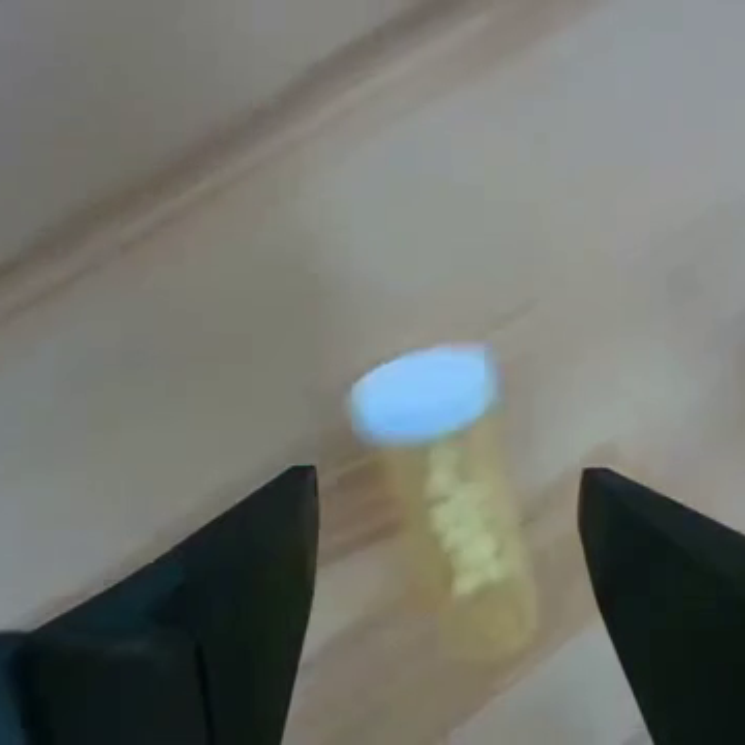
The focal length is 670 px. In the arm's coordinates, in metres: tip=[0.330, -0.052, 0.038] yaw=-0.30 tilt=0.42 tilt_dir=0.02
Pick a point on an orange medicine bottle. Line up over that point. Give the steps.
Orange medicine bottle: at (423, 400)
Going straight down, the gripper lands at: (385, 444)
Offset right in the picture ≈ 0.008 m
Offset up in the picture ≈ 0.009 m
Picture right, in the arm's axes = (cos(yaw), sin(yaw)) = (cos(-0.30), sin(-0.30)) = (0.955, -0.296)
Picture up, in the arm's axes = (-sin(yaw), cos(yaw)) = (0.296, 0.955)
Move = offset right * picture right + offset up * picture up = 0.008 * (0.955, -0.296) + 0.009 * (0.296, 0.955) = (0.010, 0.006) m
Target = tip + move = (0.330, -0.052) + (0.010, 0.006) = (0.340, -0.046) m
Distance to move = sqrt(0.010^2 + 0.006^2) = 0.012 m
Lined up already (within 0.02 m)? 0.012 < 0.02, so yes
